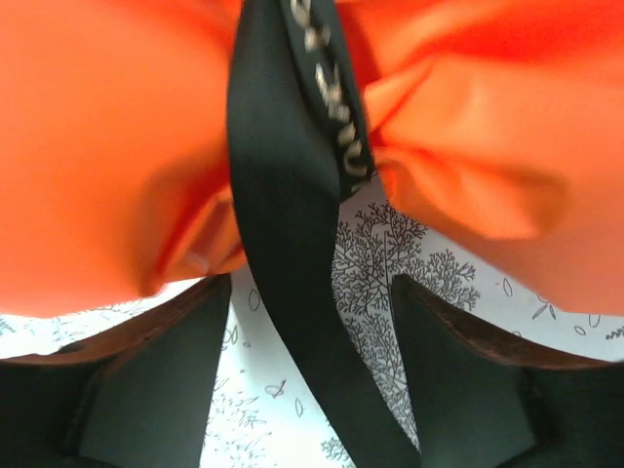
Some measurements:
depth from camera for the surface at [104, 323]
(A) 78 mm
(B) 321 mm
(C) 158 mm
(C)
Estimate the camera's range to the surface at [238, 99].
(A) 126 mm
(B) 89 mm
(B)
Work out how far the surface at [219, 282] is from the camera's viewpoint.
(A) 219 mm
(B) 83 mm
(C) 134 mm
(D) 51 mm
(C)
Work out how far the surface at [358, 370] is from the camera's viewpoint.
(A) 153 mm
(B) 324 mm
(A)
I'd like the distance from the camera to the surface at [113, 351].
(A) 37 mm
(B) 72 mm
(C) 52 mm
(B)
what is distance of the surface at [502, 443] to the camera
(A) 66 mm
(B) 40 mm
(A)
What's the z-distance of the surface at [467, 406] from the camera?
(A) 332 mm
(B) 77 mm
(C) 160 mm
(B)
